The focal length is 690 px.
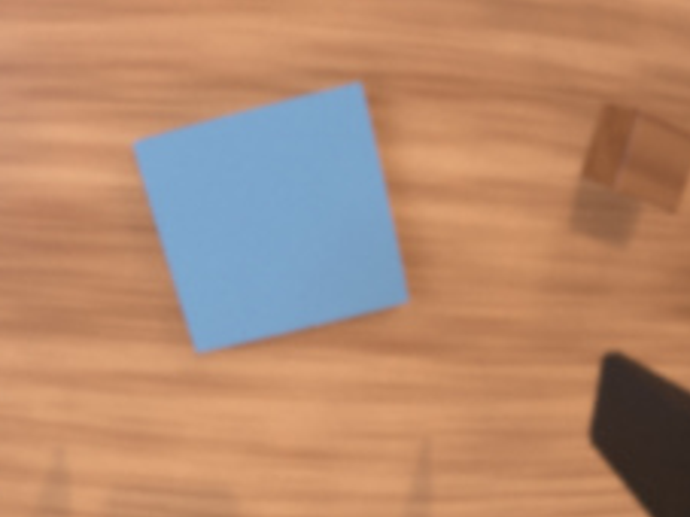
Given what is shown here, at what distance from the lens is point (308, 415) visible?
19.2 cm

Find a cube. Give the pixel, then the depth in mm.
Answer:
(639,156), 159 mm

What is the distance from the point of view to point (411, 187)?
17.7 centimetres

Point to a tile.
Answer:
(275,217)

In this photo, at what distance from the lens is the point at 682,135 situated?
0.16 meters

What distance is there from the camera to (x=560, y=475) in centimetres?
21.0

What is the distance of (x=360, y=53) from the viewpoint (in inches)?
6.51
